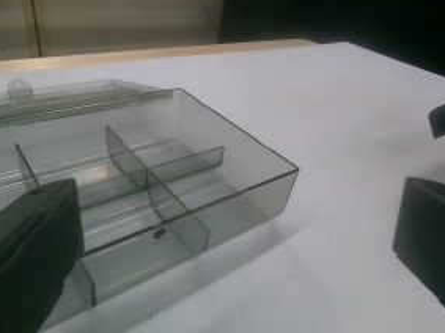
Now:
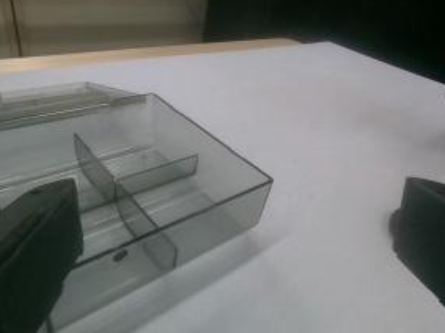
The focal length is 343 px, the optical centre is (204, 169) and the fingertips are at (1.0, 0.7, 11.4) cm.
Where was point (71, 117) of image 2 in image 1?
[104, 109]
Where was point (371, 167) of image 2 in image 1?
[392, 162]
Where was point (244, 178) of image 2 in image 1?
[270, 167]
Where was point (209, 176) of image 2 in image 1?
[234, 168]
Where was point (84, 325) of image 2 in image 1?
[123, 300]
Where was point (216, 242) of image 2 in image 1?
[243, 228]
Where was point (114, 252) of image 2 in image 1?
[145, 233]
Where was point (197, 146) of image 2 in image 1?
[223, 139]
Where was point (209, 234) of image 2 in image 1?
[236, 221]
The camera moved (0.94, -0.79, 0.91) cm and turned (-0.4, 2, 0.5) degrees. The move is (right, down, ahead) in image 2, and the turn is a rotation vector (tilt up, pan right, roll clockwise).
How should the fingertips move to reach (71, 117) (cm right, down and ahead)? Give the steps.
Same point in image 1: (104, 109)
Lens distortion: small
Corrected for the turn = (104, 109) rotated by (0.4, -2, -0.5) degrees = (90, 107)
Shift in x = 90 − 71 = 19 px
Pixels from centre = 90 − 204 = -114 px
Depth = (focal length × move right − pixels from centre × move ahead) / shift = (343 × 0.94 − (-114) × 0.91) / 19 = (322.42 − (-103.74)) / 19 = 426.16 / 19 = 22.4 cm
Right of the camera = (x − centre x) × depth / focal length = (71 − 204) × 22.4 / 343 = -8.7 cm
Down from the camera = (y − centre y) × depth / focal length = (117 − 169) × 22.4 / 343 = -3.4 cm
From the fingertips = (right, down, depth) − fingertips = (-8.7, -3.4, 22.4) − (1.0, 0.7, 11.4) = (-9.7, -4.1, 11.0) cm
Would the fingertips close on that exact spot? no
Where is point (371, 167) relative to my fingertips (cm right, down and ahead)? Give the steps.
Same point in image 1: (392, 162)
Lens distortion: small
Corrected for the turn = (392, 162) rotated by (0.4, -2, -0.5) degrees = (377, 158)
Shift in y = 158 − 167 = -9 px, too small to triangulate
Estimated depth ≈ 29.8 cm
Right of the camera = (x − centre x) × depth / focal length = (371 − 204) × 29.8 / 343 = 14.5 cm
Down from the camera = (y − centre y) × depth / focal length = (167 − 169) × 29.8 / 343 = -0.2 cm
From the fingertips = (right, down, depth) − fingertips = (14.5, -0.2, 29.8) − (1.0, 0.7, 11.4) = (13.5, -0.9, 18.4) cm
Would the fingertips close on that exact spot? no
